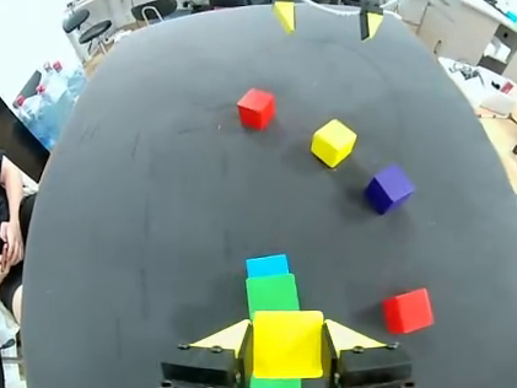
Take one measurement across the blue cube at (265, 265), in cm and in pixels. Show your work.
True span ≈ 3.0 cm
Edges: (247, 268), (287, 263)
Span in pixels = √((287 − 247)² + (268 − 263)²) = 40 px
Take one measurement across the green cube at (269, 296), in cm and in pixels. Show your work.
True span ≈ 3.0 cm
Edges: (248, 299), (296, 293)
Span in pixels = √((296 − 248)² + (299 − 293)²) = 48 px
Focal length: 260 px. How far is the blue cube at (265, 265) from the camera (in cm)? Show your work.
Distance = focal length × true span / span in pixels = 260 × 3.0 / 40 = 19.5 cm
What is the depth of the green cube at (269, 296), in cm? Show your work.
Distance = focal length × true span / span in pixels = 260 × 3.0 / 48 = 16.2 cm
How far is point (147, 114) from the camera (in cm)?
29.1
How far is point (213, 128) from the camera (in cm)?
27.8
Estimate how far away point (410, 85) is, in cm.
32.3
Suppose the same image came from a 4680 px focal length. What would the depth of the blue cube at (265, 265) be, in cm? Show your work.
Distance = focal length × true span / span in pixels = 4680 × 3.0 / 40 = 351.0 cm
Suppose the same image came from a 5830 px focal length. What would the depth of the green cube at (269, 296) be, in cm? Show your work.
Distance = focal length × true span / span in pixels = 5830 × 3.0 / 48 = 364.4 cm
